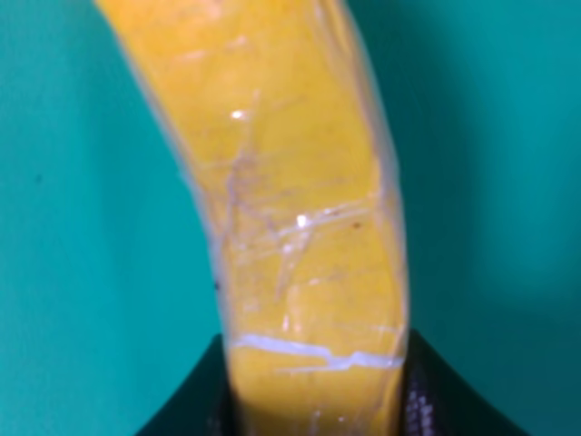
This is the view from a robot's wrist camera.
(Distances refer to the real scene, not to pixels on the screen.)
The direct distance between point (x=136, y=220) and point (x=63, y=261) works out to 27 mm.
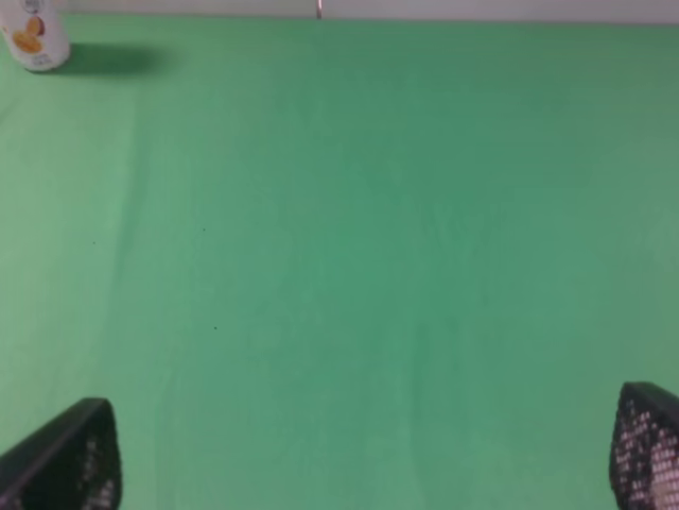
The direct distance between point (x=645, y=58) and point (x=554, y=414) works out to 395 mm.
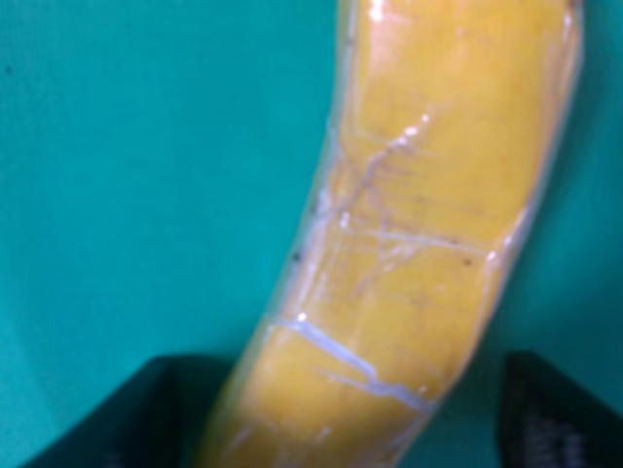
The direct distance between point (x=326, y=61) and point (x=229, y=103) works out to 20 mm.
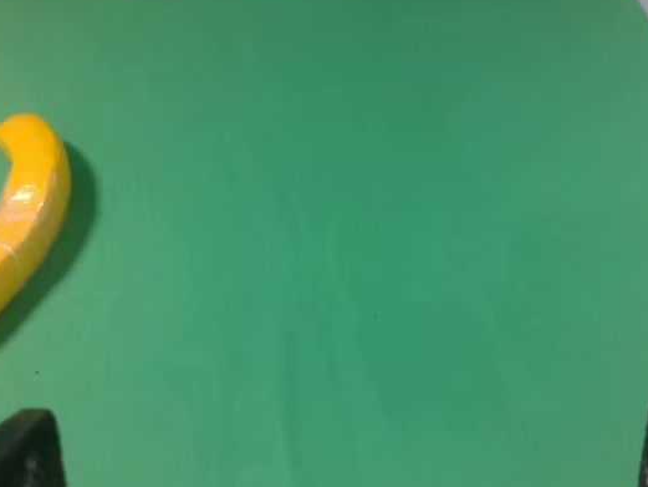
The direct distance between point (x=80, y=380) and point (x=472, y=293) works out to 227 mm.
